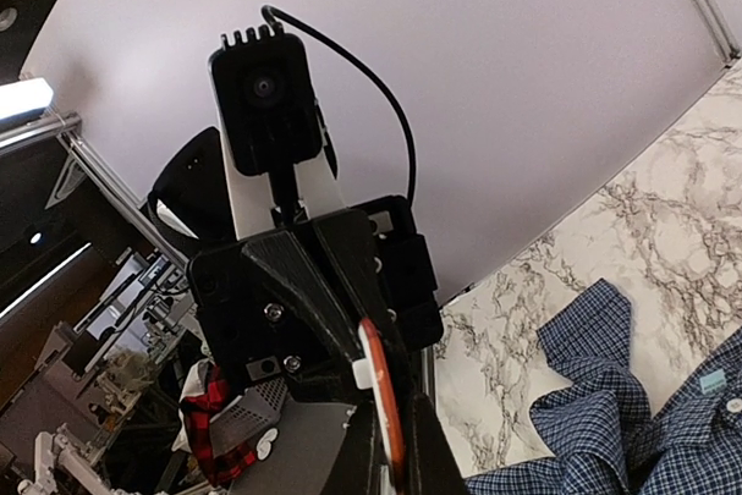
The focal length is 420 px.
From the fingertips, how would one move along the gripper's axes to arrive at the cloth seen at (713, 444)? right: 19.5 cm; down: 11.2 cm; forward: 2.4 cm
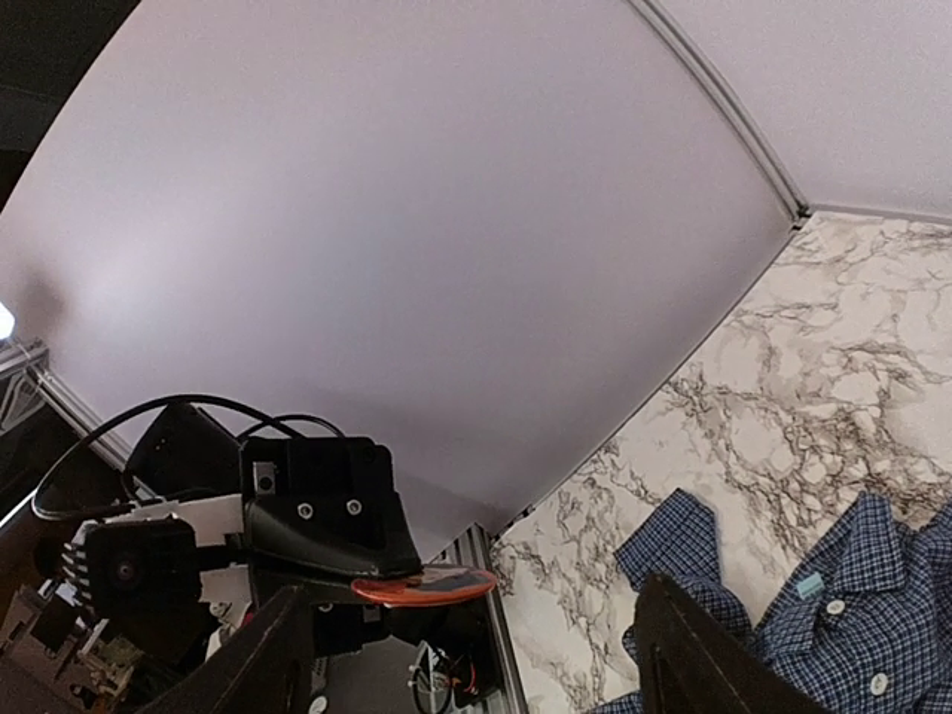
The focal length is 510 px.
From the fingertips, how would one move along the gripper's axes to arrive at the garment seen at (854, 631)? right: 22.7 cm; down: 14.9 cm; forward: 5.3 cm
